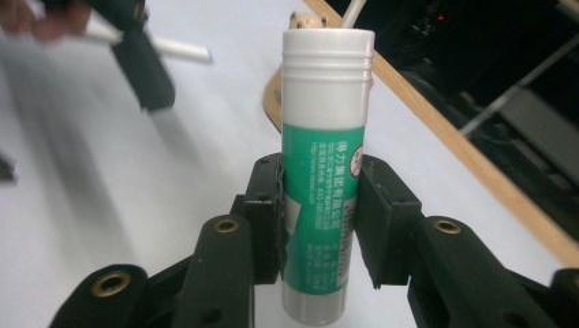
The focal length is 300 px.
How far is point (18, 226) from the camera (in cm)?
17.0
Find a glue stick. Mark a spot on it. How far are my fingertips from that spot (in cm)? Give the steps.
Where the fingertips would meet: pixel (312, 181), depth ≈ 11.2 cm
Glue stick: pixel (328, 53), depth ≈ 7.7 cm
Ahead = object depth - fingertip depth = 7.7 - 11.2 = -3.5 cm
Right of the fingertips ≈ 0.1 cm
Down from the fingertips ≈ -3.5 cm
Distance = √(ahead² + right² + down²) = √((-3.5)² + 0.1² + (-3.5)²) = 5.0 cm
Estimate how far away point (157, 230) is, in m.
0.196
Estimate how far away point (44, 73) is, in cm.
23.4
